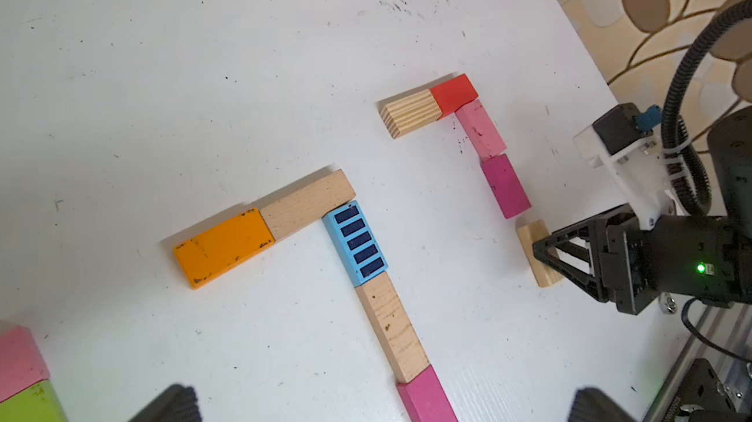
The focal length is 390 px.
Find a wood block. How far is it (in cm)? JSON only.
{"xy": [297, 209], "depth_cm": 28.7}
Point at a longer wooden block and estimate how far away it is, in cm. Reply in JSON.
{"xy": [401, 345], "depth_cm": 28.7}
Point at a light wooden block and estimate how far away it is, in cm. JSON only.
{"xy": [409, 113], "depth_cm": 36.9}
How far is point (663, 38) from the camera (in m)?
0.571
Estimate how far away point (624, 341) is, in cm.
41.7
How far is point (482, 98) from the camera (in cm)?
44.7
